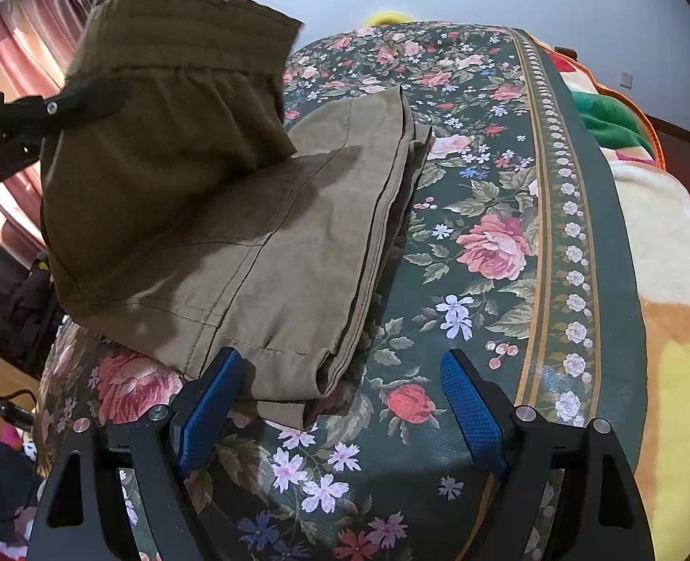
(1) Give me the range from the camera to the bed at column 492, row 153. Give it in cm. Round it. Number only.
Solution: 23
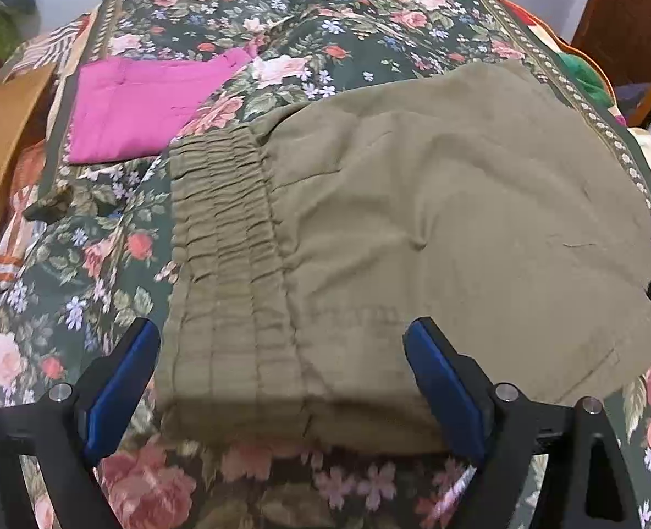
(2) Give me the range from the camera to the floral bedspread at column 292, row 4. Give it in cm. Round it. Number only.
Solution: 44
